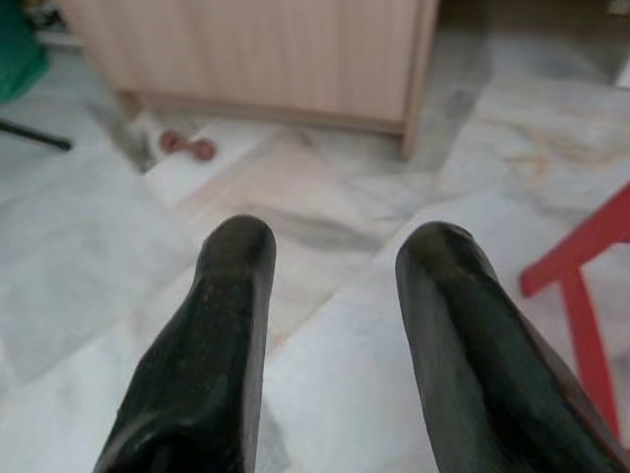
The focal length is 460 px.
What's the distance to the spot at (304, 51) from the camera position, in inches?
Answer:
approximately 27.0 in
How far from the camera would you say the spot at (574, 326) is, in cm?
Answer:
approximately 53.9 cm
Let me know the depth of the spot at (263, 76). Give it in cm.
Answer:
approximately 75.2 cm
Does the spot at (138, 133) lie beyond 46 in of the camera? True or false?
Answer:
false
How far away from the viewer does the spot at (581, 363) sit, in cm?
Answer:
approximately 51.6 cm
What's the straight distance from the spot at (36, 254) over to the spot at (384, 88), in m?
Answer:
approximately 0.656 m
